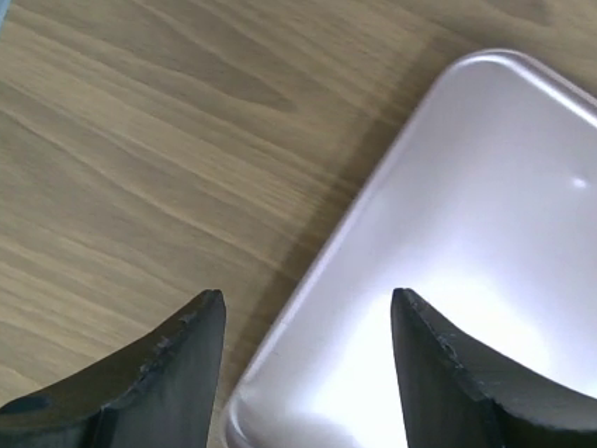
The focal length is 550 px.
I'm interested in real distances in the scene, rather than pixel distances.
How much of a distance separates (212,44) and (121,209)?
68mm

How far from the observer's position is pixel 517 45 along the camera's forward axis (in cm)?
18.5

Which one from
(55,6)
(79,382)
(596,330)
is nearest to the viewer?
(79,382)

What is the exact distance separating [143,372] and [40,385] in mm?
158

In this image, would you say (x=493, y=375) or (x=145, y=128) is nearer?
(x=493, y=375)

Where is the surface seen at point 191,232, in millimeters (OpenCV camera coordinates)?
(-39, 3, 203)

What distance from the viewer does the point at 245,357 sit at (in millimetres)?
215

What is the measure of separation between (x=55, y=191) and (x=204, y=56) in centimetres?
7.3

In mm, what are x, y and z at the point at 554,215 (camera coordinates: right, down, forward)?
(94, -3, 198)

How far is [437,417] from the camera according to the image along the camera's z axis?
0.099 meters

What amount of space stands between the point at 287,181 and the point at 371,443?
114 millimetres

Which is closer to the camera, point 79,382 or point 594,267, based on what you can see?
point 79,382

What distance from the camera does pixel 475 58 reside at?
183 mm

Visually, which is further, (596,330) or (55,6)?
(596,330)

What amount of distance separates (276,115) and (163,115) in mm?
39

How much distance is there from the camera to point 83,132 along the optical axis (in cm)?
19.5

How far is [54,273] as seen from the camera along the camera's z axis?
0.208 m

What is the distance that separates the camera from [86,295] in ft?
0.690

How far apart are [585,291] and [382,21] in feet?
0.412

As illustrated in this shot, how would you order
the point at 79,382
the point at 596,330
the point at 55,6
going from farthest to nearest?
the point at 596,330, the point at 55,6, the point at 79,382

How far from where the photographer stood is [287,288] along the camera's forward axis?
20.8cm

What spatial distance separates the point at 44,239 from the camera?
20.5cm

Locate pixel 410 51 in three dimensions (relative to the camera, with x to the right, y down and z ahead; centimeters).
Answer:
(3.8, -5.8, 18.6)
